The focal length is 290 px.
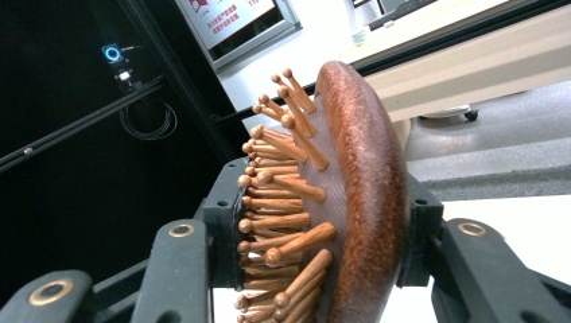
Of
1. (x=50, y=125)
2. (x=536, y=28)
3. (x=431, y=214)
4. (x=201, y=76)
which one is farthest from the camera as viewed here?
(x=201, y=76)

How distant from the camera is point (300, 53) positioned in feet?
4.59

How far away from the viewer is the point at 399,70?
4.232ft

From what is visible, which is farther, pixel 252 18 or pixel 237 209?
pixel 252 18

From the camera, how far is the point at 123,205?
1.34 metres

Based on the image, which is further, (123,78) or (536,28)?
(123,78)

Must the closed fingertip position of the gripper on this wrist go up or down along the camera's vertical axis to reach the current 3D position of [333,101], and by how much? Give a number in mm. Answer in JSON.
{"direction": "up", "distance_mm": 23}

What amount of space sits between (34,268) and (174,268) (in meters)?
1.43

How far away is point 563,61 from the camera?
103.2 cm

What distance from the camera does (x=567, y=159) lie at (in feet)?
3.86

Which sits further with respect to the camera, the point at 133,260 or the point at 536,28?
the point at 133,260

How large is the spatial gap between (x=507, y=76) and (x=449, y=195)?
1.767 ft

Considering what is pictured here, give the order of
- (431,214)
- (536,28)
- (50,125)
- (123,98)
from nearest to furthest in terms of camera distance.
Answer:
(431,214)
(536,28)
(50,125)
(123,98)

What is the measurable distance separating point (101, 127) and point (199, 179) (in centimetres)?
54.6

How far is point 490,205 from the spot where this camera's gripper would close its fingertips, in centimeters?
42.5

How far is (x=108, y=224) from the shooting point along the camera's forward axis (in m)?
1.29

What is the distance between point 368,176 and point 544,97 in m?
2.06

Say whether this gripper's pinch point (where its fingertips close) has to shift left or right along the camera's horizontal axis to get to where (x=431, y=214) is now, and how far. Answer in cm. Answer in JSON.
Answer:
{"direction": "right", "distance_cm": 3.2}

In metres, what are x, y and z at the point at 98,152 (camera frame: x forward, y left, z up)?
(1.289, 0.822, 0.037)

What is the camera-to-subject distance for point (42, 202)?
1.12 meters

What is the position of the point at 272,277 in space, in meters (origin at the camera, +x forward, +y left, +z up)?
(0.085, 0.003, -0.034)

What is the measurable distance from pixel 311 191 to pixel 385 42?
1243 millimetres

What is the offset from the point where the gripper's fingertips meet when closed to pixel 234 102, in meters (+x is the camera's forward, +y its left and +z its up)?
(1.651, 0.307, 0.357)

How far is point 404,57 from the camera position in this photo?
0.95m

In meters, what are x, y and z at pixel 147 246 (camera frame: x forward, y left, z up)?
(1.410, 0.664, -0.416)

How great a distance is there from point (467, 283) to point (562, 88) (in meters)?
2.12

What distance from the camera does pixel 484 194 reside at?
4.042ft
